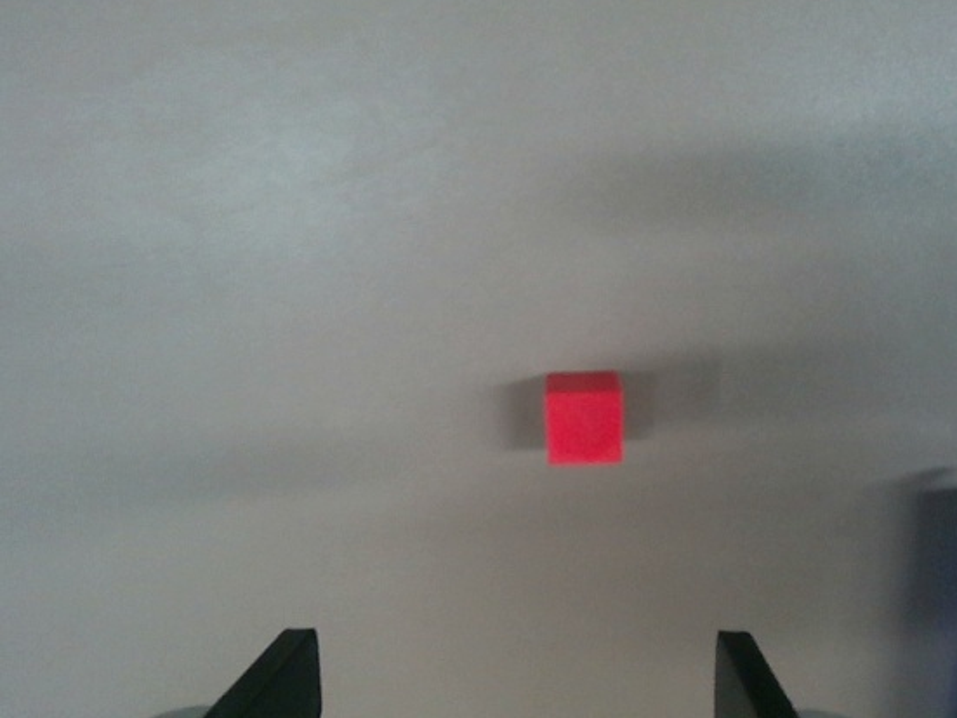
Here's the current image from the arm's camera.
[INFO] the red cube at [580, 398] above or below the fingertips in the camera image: above
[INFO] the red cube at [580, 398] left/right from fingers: 1.9 cm to the right
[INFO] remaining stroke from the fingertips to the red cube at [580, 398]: 14.3 cm
